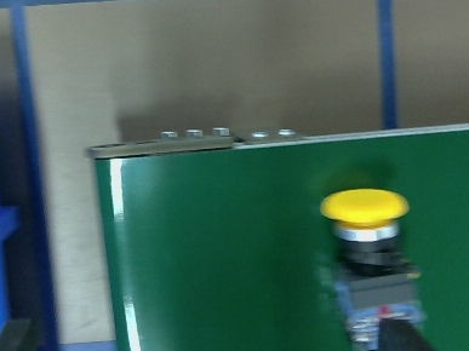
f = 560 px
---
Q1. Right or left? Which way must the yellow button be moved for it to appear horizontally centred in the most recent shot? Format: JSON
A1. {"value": "left"}

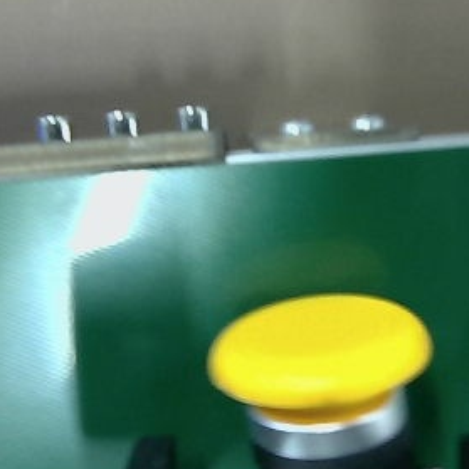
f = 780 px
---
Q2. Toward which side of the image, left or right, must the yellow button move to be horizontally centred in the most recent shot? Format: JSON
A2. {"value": "left"}

